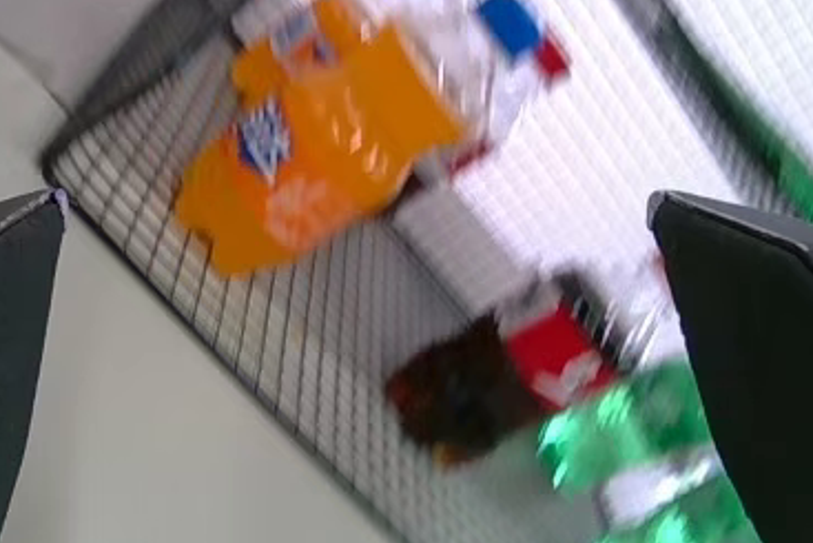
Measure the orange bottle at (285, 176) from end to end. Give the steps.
True size ≈ 11.2 cm
Endpoints: (201, 234), (429, 80)
Size in the image = √((429 − 201)² + (234 − 80)²) = 275 px
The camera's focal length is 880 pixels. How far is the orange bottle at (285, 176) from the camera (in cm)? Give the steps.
Distance = focal length × true size ÷ size in the image = 880 × 11.2 ÷ 275 = 35.8 cm
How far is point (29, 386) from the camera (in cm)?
9.3
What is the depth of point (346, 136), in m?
0.34
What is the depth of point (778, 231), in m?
0.08
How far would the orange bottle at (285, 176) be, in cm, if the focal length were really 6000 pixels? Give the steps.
Distance = focal length × true size ÷ size in the image = 6000 × 11.2 ÷ 275 = 244.4 cm
